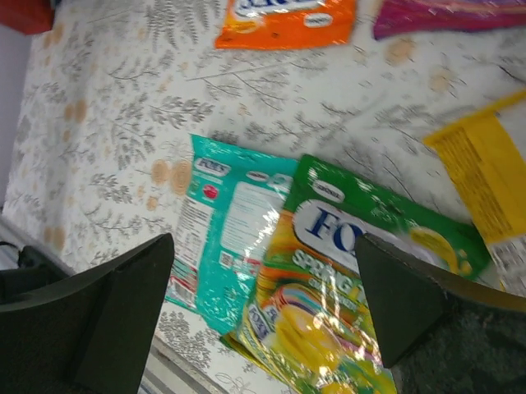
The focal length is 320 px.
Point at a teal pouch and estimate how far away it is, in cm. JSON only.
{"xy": [238, 189], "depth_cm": 27.7}
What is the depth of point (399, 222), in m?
0.210
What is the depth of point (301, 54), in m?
0.277
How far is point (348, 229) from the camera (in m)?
0.217
